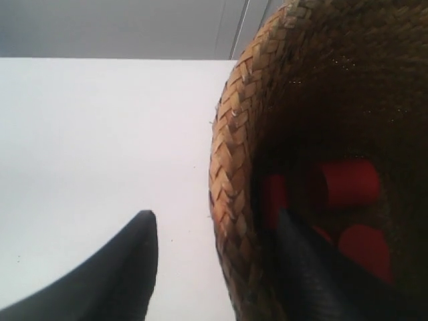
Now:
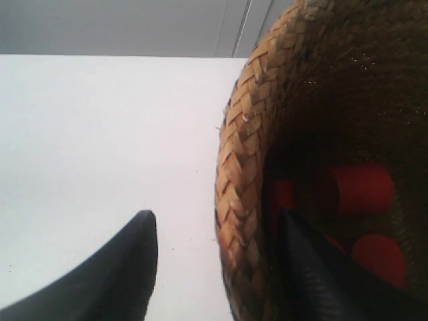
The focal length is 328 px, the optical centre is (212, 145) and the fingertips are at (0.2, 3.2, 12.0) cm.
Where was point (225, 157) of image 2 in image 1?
[217, 146]
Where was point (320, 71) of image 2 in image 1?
[304, 72]
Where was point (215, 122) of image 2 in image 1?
[209, 118]
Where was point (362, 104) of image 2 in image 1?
[347, 103]
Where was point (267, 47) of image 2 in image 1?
[252, 52]
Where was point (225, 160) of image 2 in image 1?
[217, 149]
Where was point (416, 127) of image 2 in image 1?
[399, 125]
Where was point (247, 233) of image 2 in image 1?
[236, 209]
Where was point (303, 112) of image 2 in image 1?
[292, 109]
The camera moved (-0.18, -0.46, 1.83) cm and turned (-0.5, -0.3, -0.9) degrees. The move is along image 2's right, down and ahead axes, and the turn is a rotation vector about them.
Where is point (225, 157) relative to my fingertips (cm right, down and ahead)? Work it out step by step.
Match in image 1: (217, 146)
Lens distortion: small
With the camera's turn undone = (217, 146) rotated by (0.5, 0.3, 0.9) degrees = (219, 143)
Shift in y = 143 - 157 = -14 px
Pixels from centre = 143 - 145 = -2 px
Depth = (focal length * move down - pixels from centre * move ahead) / shift = (328 * (-0.46) - (-2) * 1.83) / (-14) = (-150.88 - (-3.66)) / (-14) = -147.22 / (-14) = 10.5 cm
Right of the camera = (x - centre x) * depth / focal length = (225 - 212) * 10.5 / 328 = 0.4 cm
Down from the camera = (y - centre y) * depth / focal length = (157 - 145) * 10.5 / 328 = 0.4 cm
Offset = (right, down, depth) - fingertips = (0.4, 0.4, 10.5) - (0.2, 3.2, 12.0) = (0.2, -2.8, -1.5) cm
Between the fingers? no
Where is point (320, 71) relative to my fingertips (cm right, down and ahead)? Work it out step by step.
Match in image 1: (304, 72)
Lens distortion: small
With the camera's turn undone = (304, 72) rotated by (0.5, 0.3, 0.9) degrees = (307, 70)
Shift in x = 307 - 320 = -13 px
Pixels from centre = 307 - 212 = 95 px
Depth = (focal length * move right - pixels from centre * move ahead) / shift = (328 * (-0.18) - 95 * 1.83) / (-13) = (-59.04 - 173.85) / (-13) = -232.89 / (-13) = 17.9 cm
Right of the camera = (x - centre x) * depth / focal length = (320 - 212) * 17.9 / 328 = 5.9 cm
Down from the camera = (y - centre y) * depth / focal length = (71 - 145) * 17.9 / 328 = -4.0 cm
Offset = (right, down, depth) - fingertips = (5.9, -4.0, 17.9) - (0.2, 3.2, 12.0) = (5.7, -7.2, 5.9) cm
Between the fingers? no
